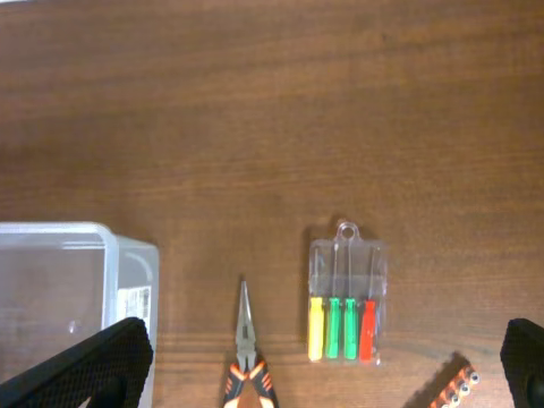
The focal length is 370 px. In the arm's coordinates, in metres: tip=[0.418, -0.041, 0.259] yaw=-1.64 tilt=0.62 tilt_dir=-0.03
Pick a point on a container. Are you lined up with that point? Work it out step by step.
Container: pixel (61, 277)
Spot straight below the gripper: (333, 290)
Error right in the image ≈ -0.277 m
Error up in the image ≈ 0.010 m
Image right, in the arm's axes = (cos(yaw), sin(yaw)) = (cos(-1.64), sin(-1.64)) = (-0.069, -0.998)
Image up, in the arm's axes = (-sin(yaw), cos(yaw)) = (0.998, -0.069)
Move = error right * image right + error up * image up = -0.277 * (-0.069, -0.998) + 0.010 * (0.998, -0.069) = (0.029, 0.276) m
Target = tip + move = (0.418, -0.041) + (0.029, 0.276) = (0.447, 0.235) m
Distance to move = sqrt(0.029^2 + 0.276^2) = 0.278 m
Lined up (within 0.02 m)? 0.278 >= 0.02, so no
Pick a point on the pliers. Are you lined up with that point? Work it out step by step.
Pliers: pixel (248, 368)
Spot straight below the gripper: (333, 290)
Error right in the image ≈ -0.078 m
Error up in the image ≈ -0.072 m
Image right, in the arm's axes = (cos(yaw), sin(yaw)) = (cos(-1.64), sin(-1.64)) = (-0.069, -0.998)
Image up, in the arm's axes = (-sin(yaw), cos(yaw)) = (0.998, -0.069)
Move = error right * image right + error up * image up = -0.078 * (-0.069, -0.998) + (-0.072) * (0.998, -0.069) = (-0.066, 0.083) m
Target = tip + move = (0.418, -0.041) + (-0.066, 0.083) = (0.352, 0.042) m
Distance to move = sqrt((-0.066)^2 + 0.083^2) = 0.106 m
Lined up (within 0.02 m)? 0.106 >= 0.02, so no
